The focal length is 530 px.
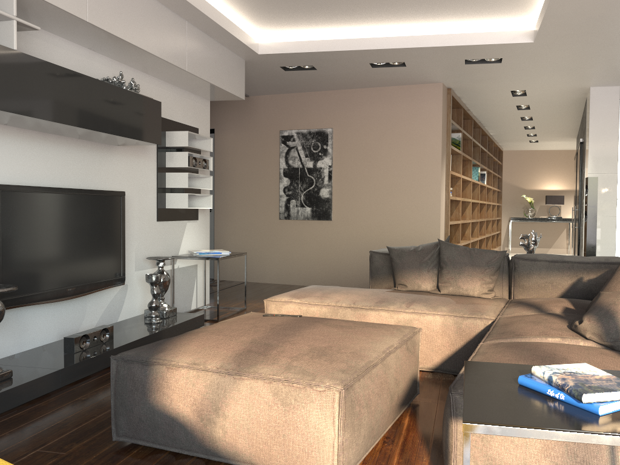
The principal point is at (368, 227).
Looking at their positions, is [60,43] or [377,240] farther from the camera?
[377,240]

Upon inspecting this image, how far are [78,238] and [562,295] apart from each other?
3225mm

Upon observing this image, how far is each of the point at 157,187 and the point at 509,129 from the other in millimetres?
6892

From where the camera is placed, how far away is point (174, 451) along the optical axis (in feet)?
7.10

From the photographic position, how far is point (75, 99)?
3099 millimetres

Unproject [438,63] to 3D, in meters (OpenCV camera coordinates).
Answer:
(0.71, -1.67, 5.45)

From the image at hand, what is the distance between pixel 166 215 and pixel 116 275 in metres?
0.96

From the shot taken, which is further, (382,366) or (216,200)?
(216,200)

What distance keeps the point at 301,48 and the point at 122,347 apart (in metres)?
3.16

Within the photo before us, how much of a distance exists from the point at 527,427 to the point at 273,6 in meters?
4.22

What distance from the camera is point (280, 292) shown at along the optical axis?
251 inches

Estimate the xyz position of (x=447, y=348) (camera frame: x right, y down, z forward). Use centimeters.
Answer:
(46, 72, 316)

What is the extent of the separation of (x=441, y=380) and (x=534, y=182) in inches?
418

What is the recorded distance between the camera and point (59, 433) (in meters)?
2.33

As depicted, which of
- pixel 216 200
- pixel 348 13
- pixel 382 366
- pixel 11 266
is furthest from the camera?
pixel 216 200

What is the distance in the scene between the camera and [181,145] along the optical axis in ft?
15.3

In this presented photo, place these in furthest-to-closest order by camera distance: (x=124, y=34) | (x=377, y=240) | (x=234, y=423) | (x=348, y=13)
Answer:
(x=377, y=240)
(x=348, y=13)
(x=124, y=34)
(x=234, y=423)

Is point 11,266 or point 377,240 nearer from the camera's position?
point 11,266

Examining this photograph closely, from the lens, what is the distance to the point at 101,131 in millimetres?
3318

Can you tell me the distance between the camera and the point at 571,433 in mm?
1058

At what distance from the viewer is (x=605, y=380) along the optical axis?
4.03 ft

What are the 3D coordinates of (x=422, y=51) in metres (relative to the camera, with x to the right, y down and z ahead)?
(0.51, -1.66, 5.04)

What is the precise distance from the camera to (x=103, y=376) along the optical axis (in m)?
3.11
